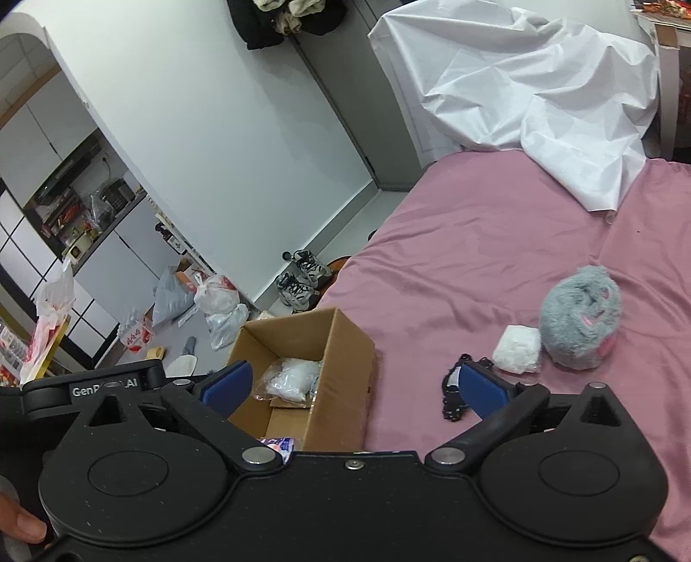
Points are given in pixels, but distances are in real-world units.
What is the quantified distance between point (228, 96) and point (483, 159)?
108.6 cm

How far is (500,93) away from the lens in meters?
0.538

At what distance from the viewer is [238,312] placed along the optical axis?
1343 millimetres

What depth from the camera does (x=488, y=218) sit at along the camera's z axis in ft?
1.395

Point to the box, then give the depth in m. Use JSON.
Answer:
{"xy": [345, 368], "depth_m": 0.297}

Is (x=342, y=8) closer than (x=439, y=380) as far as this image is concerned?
No

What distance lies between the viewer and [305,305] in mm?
1216

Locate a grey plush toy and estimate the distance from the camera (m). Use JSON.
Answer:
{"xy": [580, 318], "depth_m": 0.206}

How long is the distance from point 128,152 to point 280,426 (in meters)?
1.146

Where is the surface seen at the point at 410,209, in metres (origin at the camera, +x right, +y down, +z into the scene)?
(0.098, -0.132, 0.543)

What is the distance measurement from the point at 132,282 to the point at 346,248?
1655 mm

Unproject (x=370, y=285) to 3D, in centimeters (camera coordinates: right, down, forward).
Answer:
(2.3, 0.1, 45.7)

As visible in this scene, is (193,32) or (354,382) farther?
(193,32)

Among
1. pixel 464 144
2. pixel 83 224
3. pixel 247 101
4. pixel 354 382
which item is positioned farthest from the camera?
pixel 83 224

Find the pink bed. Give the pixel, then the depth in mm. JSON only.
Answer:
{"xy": [475, 268], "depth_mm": 380}

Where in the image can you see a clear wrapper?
(517,349)

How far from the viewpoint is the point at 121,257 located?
185.0 cm

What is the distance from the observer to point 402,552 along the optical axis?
0.112ft

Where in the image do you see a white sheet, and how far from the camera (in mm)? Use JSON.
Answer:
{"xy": [540, 96], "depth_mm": 470}

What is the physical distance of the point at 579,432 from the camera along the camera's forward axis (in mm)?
55

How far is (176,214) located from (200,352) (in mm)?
686

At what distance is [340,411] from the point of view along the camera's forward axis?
0.274 meters
